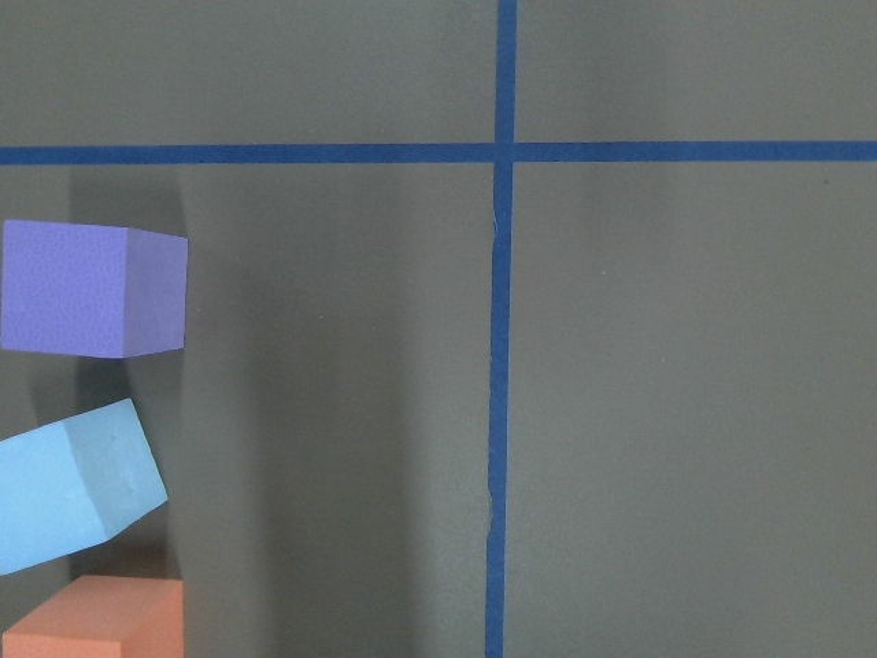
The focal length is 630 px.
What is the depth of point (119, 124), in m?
0.345
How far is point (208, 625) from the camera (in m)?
0.362
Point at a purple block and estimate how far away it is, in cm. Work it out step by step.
Position in the image: (93, 288)
Opposite edges: (88, 357), (97, 224)
Span in pixels = √((97 - 88)² + (357 - 224)²) = 133 px
Real span ≈ 6.1 cm
Depth = focal length · real span / span in pixels = 630 · 6.1 / 133 = 28.9 cm
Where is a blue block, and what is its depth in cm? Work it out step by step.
Position in the image: (74, 487)
Opposite edges: (47, 426), (88, 548)
Span in pixels = √((88 - 47)² + (548 - 426)²) = 129 px
Real span ≈ 6.1 cm
Depth = focal length · real span / span in pixels = 630 · 6.1 / 129 = 29.8 cm
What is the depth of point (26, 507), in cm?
29.6
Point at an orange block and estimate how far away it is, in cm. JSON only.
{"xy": [96, 617], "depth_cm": 31.9}
